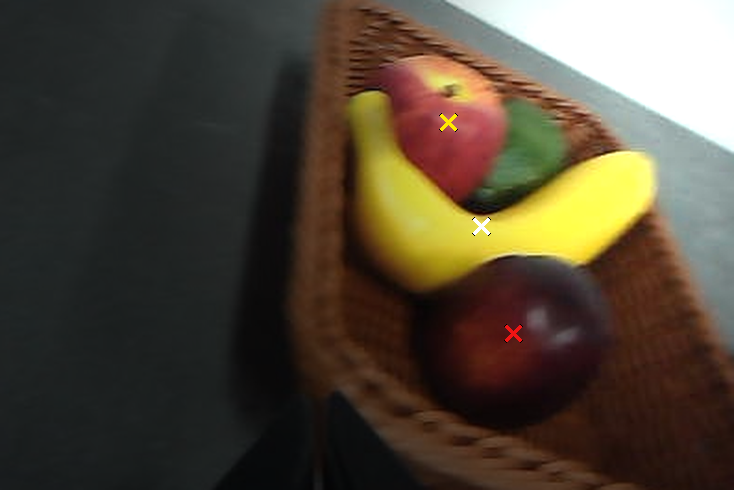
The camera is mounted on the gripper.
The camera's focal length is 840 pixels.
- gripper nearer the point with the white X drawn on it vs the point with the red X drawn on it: point with the red X drawn on it
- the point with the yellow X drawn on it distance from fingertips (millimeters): 251
